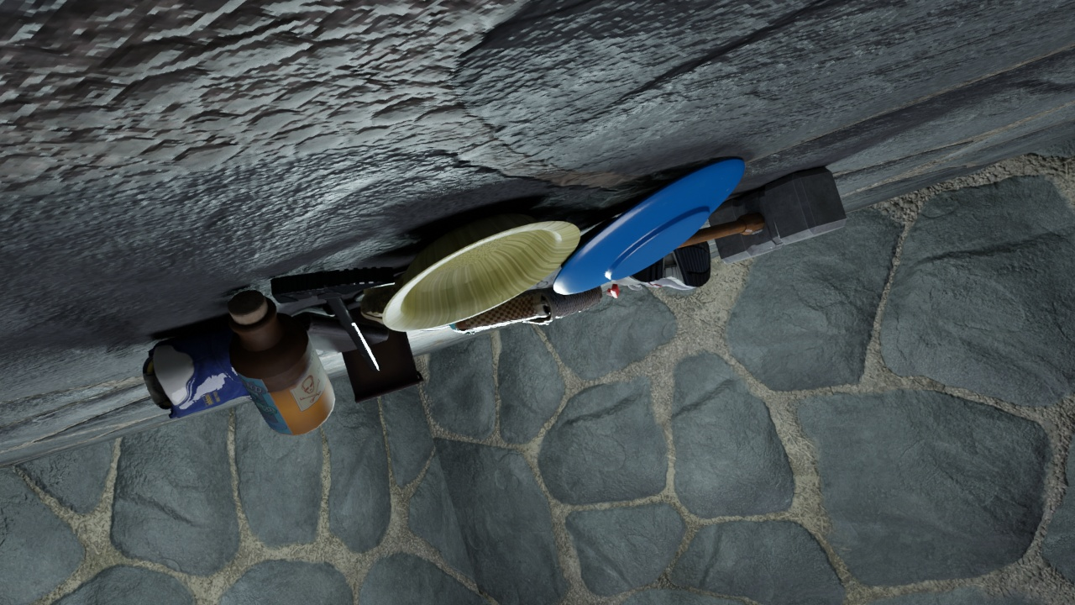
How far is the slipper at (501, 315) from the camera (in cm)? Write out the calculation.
Opposite edges: (448, 326), (558, 310)
True span across the view ≈ 15.4 cm
Span in the image = sqrt((558 - 448)^2 + (326 - 310)^2) = 111 px
Focal length ≈ 770 px
Distance = focal length * true span / span in the image = 770 * 15.4 / 111 = 106.8 cm
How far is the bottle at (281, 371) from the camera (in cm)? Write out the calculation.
Opposite edges: (242, 291), (308, 432)
True span across the view ≈ 13.6 cm
Span in the image = sqrt((308 - 242)^2 + (432 - 291)^2) = 156 px
Distance = focal length * true span / span in the image = 770 * 13.6 / 156 = 67.1 cm
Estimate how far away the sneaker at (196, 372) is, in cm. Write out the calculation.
Opposite edges: (147, 386), (231, 364)
True span across the view ≈ 9.0 cm
Span in the image = sqrt((231 - 147)^2 + (386 - 364)^2) = 87 px
Distance = focal length * true span / span in the image = 770 * 9.0 / 87 = 79.7 cm
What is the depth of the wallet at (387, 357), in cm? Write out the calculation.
Opposite edges: (347, 374), (412, 354)
True span across the view ≈ 8.6 cm
Span in the image = sqrt((412 - 347)^2 + (374 - 354)^2) = 68 px
Distance = focal length * true span / span in the image = 770 * 8.6 / 68 = 97.4 cm
